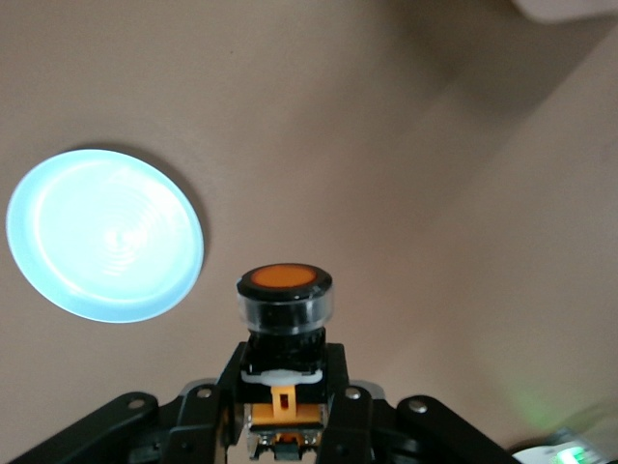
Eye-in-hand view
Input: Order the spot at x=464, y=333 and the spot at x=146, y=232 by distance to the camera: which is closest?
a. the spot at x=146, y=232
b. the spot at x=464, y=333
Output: a.
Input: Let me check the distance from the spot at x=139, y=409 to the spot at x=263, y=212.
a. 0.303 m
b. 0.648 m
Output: a.
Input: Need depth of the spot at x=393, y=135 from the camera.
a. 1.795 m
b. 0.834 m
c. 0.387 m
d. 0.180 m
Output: c.
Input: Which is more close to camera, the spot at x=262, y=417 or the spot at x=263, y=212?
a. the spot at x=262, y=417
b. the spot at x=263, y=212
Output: a.
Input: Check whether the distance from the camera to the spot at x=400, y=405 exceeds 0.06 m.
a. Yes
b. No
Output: a.
